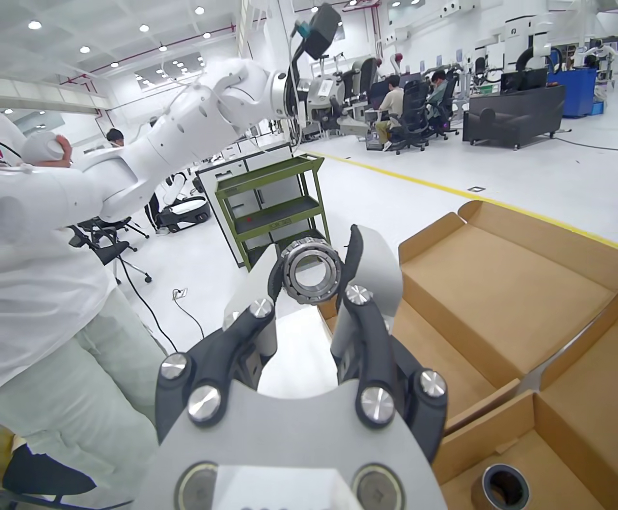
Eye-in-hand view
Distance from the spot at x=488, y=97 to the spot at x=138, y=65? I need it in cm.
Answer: Around 734 centimetres.
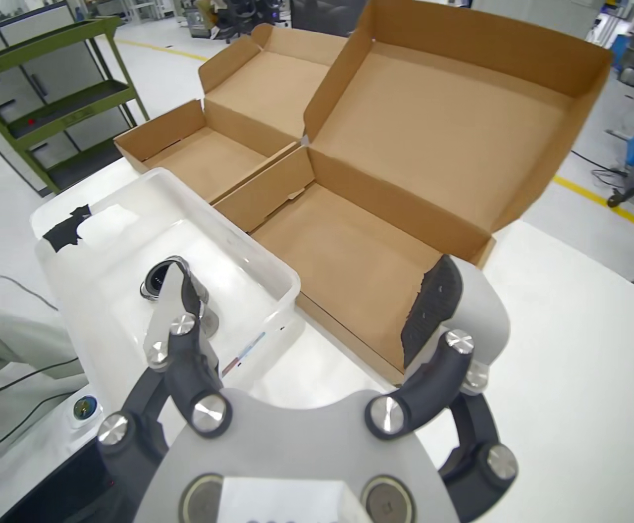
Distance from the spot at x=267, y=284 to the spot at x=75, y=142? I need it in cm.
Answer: Around 188 centimetres.
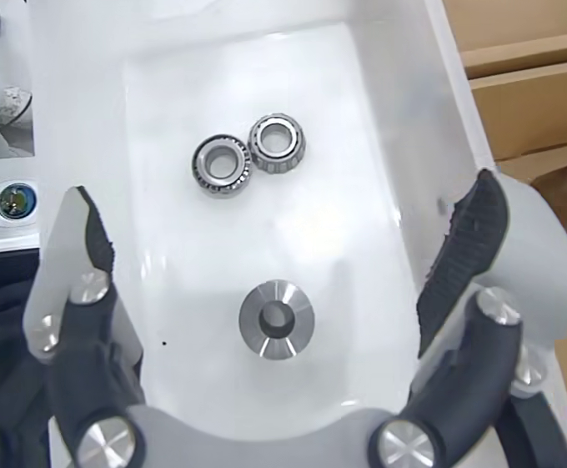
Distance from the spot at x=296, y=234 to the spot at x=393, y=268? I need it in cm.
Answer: Around 6 centimetres.
